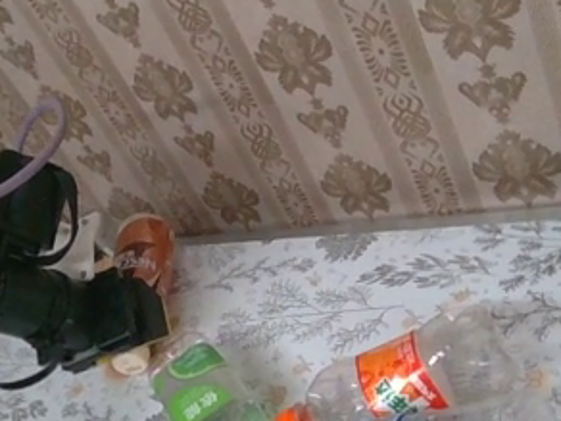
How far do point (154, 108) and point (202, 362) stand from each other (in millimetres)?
279

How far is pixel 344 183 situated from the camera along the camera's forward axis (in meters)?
0.688

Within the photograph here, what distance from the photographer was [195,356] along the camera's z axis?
543 millimetres

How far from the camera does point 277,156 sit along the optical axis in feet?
2.287

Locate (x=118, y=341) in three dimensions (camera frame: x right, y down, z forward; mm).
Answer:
(-129, 103, 579)

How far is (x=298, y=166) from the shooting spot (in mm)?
694

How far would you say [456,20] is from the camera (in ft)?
1.778

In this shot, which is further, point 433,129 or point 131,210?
point 131,210

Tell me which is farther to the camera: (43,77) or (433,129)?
(43,77)

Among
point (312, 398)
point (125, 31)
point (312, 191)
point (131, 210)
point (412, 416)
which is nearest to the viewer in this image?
point (412, 416)

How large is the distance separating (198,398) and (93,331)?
120 mm

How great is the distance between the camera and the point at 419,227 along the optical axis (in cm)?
65.4

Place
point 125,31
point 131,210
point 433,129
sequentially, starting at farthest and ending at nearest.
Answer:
point 131,210 > point 125,31 > point 433,129

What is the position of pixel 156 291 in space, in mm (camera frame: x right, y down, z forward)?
(-112, 73, 668)

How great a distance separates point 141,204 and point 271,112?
230 mm

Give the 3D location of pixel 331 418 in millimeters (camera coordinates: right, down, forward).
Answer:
(32, 133, 474)

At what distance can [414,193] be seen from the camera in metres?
0.664

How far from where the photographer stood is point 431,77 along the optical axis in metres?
0.580

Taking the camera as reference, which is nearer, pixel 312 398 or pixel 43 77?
pixel 312 398

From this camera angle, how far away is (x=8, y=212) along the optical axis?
498 millimetres

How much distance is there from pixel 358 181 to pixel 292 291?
0.116 metres

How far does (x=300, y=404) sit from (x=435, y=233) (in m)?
0.199

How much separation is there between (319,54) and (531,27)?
0.512 ft
